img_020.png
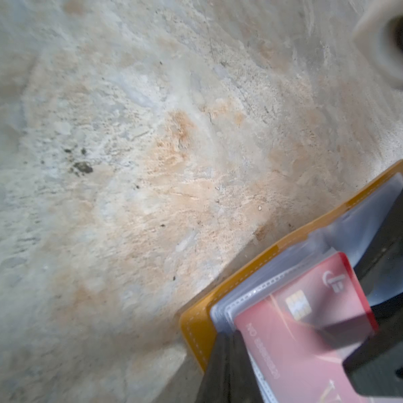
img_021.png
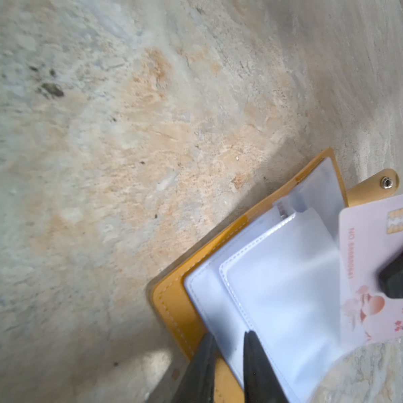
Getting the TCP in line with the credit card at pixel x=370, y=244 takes 0.07 meters right and 0.03 meters up.
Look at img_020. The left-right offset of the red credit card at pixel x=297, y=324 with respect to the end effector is 0.03 meters right.
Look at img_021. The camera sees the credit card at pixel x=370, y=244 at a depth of 0.11 meters.
